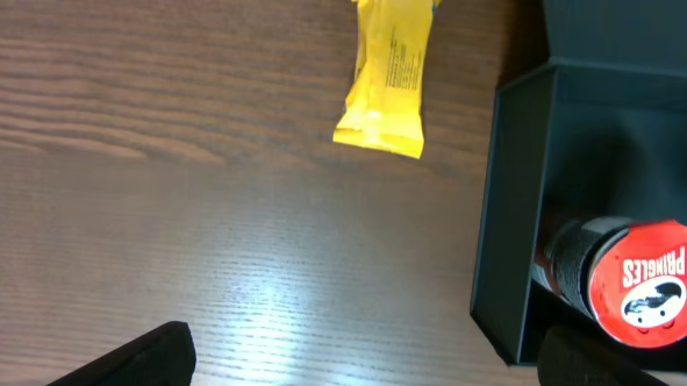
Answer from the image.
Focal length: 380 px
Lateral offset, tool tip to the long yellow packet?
1.2 cm to the right.
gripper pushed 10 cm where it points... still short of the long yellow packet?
Yes.
